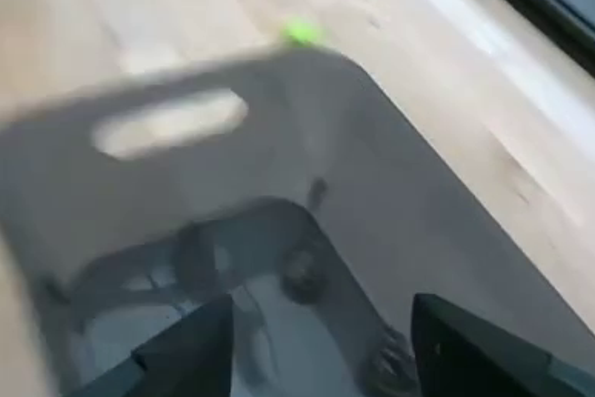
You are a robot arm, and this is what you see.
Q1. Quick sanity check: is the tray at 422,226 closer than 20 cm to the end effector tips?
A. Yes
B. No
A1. A

